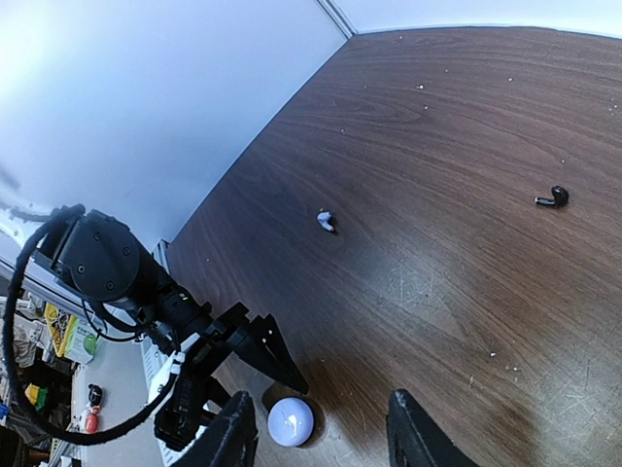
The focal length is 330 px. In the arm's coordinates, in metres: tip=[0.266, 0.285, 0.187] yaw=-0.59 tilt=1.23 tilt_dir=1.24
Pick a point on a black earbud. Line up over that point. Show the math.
Black earbud: pixel (560, 194)
Spot straight below the gripper: (460, 432)
Gap right in the picture ≈ 0.140 m
Gap up in the picture ≈ 0.152 m
Picture right, in the arm's axes = (cos(yaw), sin(yaw)) = (cos(-0.59), sin(-0.59)) = (0.831, -0.556)
Picture up, in the arm's axes = (-sin(yaw), cos(yaw)) = (0.556, 0.831)
Move = gap right × picture right + gap up × picture up = 0.140 × (0.831, -0.556) + 0.152 × (0.556, 0.831) = (0.201, 0.048) m
New position = tip + move = (0.266, 0.285) + (0.201, 0.048) = (0.467, 0.333) m
Distance to move = √(0.201² + 0.048²) = 0.207 m
Lined up already (within 0.02 m)? 0.207 ≥ 0.02, so no
